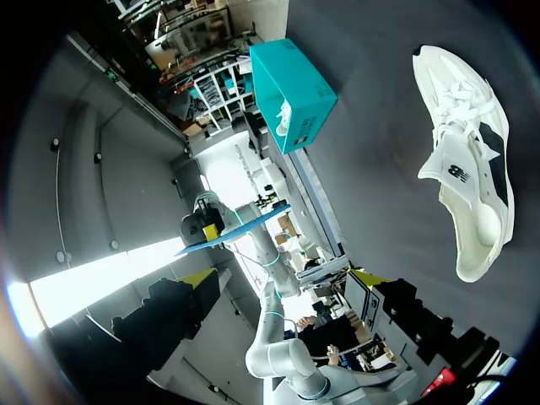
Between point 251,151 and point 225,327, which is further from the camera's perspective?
point 251,151

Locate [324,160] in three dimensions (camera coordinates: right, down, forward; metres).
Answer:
(0.171, -0.195, 0.706)

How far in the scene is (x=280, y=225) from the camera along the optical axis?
185.62 inches

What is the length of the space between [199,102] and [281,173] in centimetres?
266.8

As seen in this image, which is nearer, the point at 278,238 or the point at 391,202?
the point at 391,202

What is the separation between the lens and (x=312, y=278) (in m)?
2.131

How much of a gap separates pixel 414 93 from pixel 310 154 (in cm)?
64.7

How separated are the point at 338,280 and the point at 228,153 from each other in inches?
175.19

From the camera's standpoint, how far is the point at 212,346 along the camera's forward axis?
2593 mm

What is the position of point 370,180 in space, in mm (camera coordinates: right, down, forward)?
(244, -74, 448)

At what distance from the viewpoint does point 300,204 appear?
1751 mm

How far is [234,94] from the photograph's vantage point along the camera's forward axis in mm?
3492

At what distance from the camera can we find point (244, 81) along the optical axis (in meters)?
3.120

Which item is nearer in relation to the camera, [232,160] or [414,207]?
[414,207]

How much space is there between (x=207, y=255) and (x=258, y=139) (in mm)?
3577

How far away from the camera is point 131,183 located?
2.500 meters

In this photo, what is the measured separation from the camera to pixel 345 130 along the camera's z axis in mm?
446

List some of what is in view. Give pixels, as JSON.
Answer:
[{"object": "shoe", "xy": [469, 170]}]
